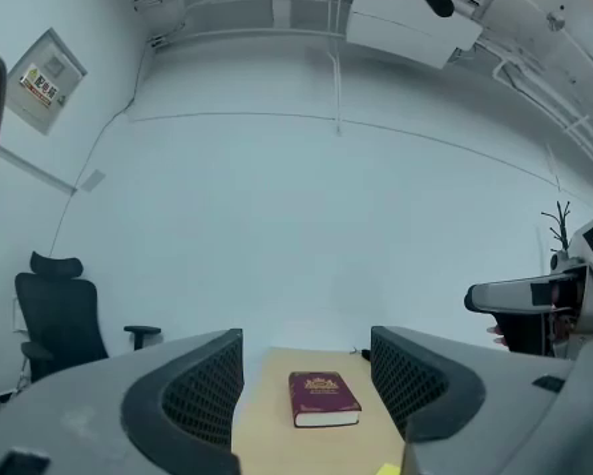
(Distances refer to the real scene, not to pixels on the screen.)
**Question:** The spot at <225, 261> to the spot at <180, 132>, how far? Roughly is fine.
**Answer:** approximately 0.94m

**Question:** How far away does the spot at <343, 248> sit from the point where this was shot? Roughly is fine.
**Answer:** approximately 1.01m

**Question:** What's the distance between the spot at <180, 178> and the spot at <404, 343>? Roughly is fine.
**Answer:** approximately 1.32m

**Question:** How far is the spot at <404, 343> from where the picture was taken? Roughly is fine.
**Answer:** approximately 0.07m

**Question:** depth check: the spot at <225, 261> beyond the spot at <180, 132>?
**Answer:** no

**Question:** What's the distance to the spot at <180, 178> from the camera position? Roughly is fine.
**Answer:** approximately 1.09m

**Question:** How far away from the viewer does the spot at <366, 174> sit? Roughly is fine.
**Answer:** approximately 1.10m

